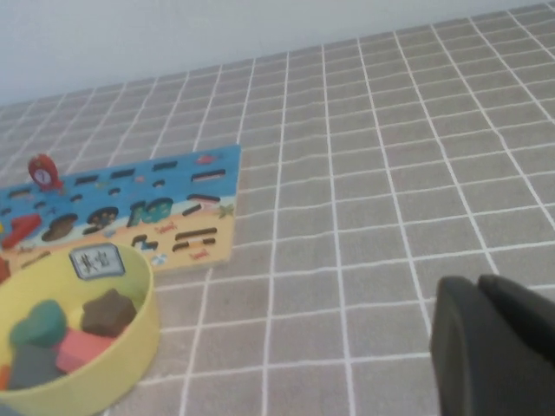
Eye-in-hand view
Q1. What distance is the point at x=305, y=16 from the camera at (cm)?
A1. ~72.0 cm

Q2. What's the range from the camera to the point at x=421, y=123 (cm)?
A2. ~50.0 cm

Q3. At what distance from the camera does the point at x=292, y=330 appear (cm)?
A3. ~32.7 cm

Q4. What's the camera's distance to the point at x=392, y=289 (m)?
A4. ~0.337 m

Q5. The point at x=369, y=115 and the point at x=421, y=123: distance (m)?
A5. ~0.057 m

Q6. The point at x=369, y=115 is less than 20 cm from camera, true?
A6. No

